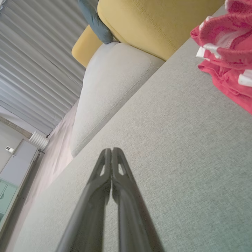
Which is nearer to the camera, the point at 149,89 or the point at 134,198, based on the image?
the point at 134,198

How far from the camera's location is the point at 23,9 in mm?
3052

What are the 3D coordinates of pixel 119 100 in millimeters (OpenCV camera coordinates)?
(-26, -97, 673)

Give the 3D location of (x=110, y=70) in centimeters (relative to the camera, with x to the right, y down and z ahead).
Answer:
(-8.6, -29.7, 95.6)

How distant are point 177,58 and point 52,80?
379.0cm

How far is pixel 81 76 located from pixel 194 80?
147.94 inches

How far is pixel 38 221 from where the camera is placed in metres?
0.447

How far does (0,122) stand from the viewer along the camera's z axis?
3.334m

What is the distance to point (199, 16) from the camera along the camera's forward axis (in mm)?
519

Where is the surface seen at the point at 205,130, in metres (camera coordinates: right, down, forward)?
(0.096, 0.006, 0.218)

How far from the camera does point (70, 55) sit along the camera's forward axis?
3534 millimetres

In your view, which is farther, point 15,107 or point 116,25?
point 15,107

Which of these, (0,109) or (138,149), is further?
(0,109)

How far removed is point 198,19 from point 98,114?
0.450 metres

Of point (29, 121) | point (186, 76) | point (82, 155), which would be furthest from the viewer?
point (29, 121)

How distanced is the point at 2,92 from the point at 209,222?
14.889ft

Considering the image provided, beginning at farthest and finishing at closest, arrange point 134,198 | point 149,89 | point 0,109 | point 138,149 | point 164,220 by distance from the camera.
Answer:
point 0,109, point 149,89, point 138,149, point 164,220, point 134,198

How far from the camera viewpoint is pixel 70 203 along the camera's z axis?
0.359 metres

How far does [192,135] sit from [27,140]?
3.505 meters

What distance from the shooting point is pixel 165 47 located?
59.2cm

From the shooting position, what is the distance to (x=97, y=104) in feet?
2.524

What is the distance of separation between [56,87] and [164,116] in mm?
3920

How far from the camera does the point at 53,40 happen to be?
3.358m
